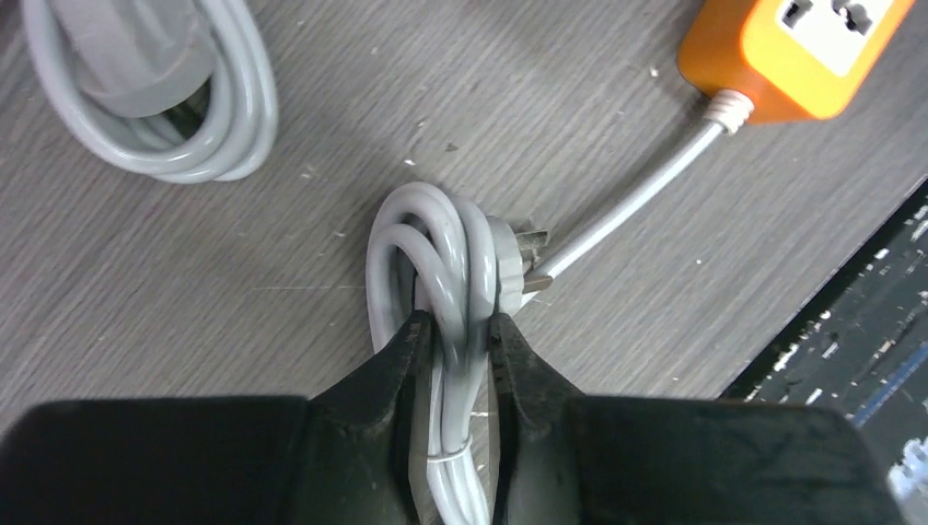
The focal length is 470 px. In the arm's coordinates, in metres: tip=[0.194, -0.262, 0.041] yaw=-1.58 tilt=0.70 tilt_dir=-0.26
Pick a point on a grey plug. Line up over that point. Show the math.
Grey plug: at (512, 257)
Going straight down, the gripper lands at: (441, 299)
Gap right in the picture ≈ 0.017 m
Gap up in the picture ≈ 0.021 m
Picture right, in the arm's axes = (cos(yaw), sin(yaw)) = (cos(-1.58), sin(-1.58)) = (-0.009, -1.000)
Picture up, in the arm's axes = (-sin(yaw), cos(yaw)) = (1.000, -0.009)
Move = gap right · picture right + gap up · picture up = 0.017 · (-0.009, -1.000) + 0.021 · (1.000, -0.009) = (0.021, -0.017) m
Goal = tip + move = (0.194, -0.262) + (0.021, -0.017) = (0.215, -0.279) m
Distance to move = √(0.021² + (-0.017)²) = 0.027 m
Lined up already (within 0.02 m)? 0.027 ≥ 0.02, so no
